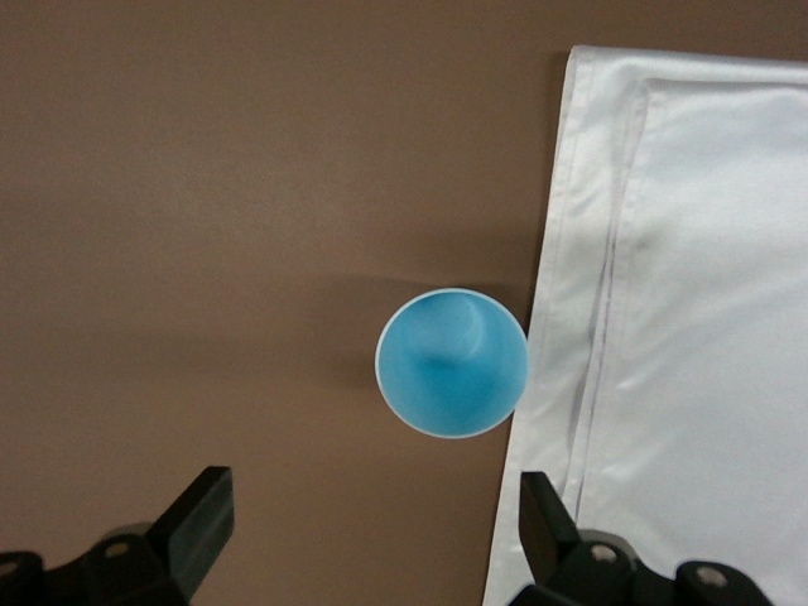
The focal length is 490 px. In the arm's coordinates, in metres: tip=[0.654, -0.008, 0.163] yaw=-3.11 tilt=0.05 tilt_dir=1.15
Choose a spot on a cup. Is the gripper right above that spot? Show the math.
Cup: pixel (451, 364)
Where the gripper would land: (392, 406)
Gap right in the picture ≈ 0.035 m
Gap up in the picture ≈ 0.003 m
Picture right, in the arm's axes = (cos(yaw), sin(yaw)) = (cos(-3.11), sin(-3.11)) = (-1.000, -0.032)
Picture up, in the arm's axes = (-sin(yaw), cos(yaw)) = (0.032, -1.000)
Move = gap right × picture right + gap up × picture up = 0.035 × (-1.000, -0.032) + 0.003 × (0.032, -1.000) = (-0.035, -0.004) m
Target = tip + move = (0.654, -0.008) + (-0.035, -0.004) = (0.619, -0.012) m
Distance to move = √((-0.035)² + (-0.004)²) = 0.035 m
Lined up (within 0.02 m)? 0.035 ≥ 0.02, so no
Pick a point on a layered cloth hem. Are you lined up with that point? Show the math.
Layered cloth hem: pixel (576, 314)
Where the gripper would land: (392, 406)
Gap right in the picture ≈ 0.116 m
Gap up in the picture ≈ 0.034 m
Picture right, in the arm's axes = (cos(yaw), sin(yaw)) = (cos(-3.11), sin(-3.11)) = (-1.000, -0.032)
Picture up, in the arm's axes = (-sin(yaw), cos(yaw)) = (0.032, -1.000)
Move = gap right × picture right + gap up × picture up = 0.116 × (-1.000, -0.032) + 0.034 × (0.032, -1.000) = (-0.115, -0.038) m
Target = tip + move = (0.654, -0.008) + (-0.115, -0.038) = (0.539, -0.046) m
Distance to move = √((-0.115)² + (-0.038)²) = 0.121 m
Lined up (within 0.02 m)? 0.121 ≥ 0.02, so no
